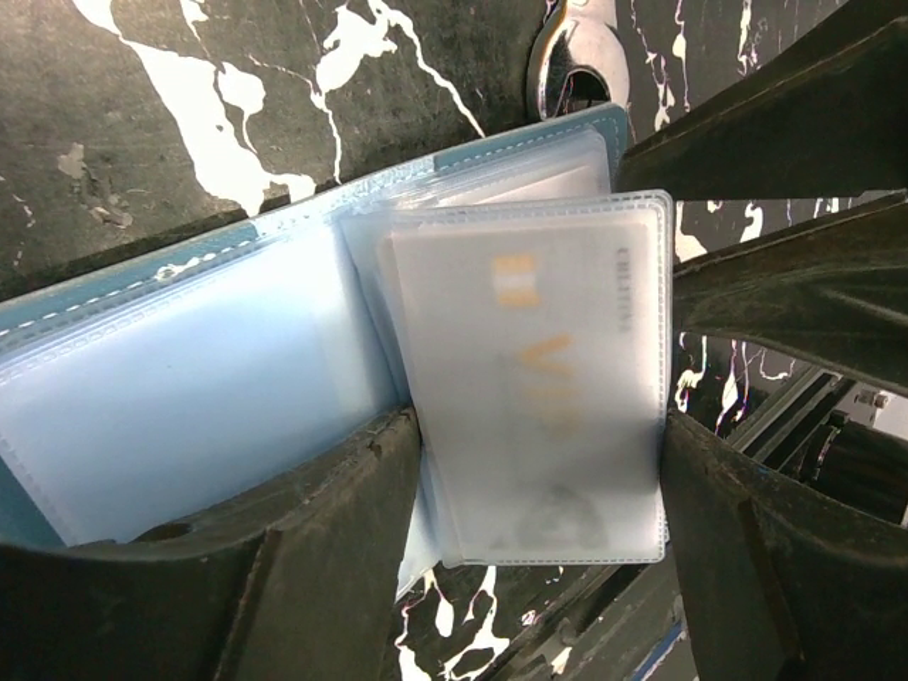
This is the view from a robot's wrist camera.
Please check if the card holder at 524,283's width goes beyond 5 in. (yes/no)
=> no
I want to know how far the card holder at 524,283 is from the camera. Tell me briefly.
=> About 4.8 in.
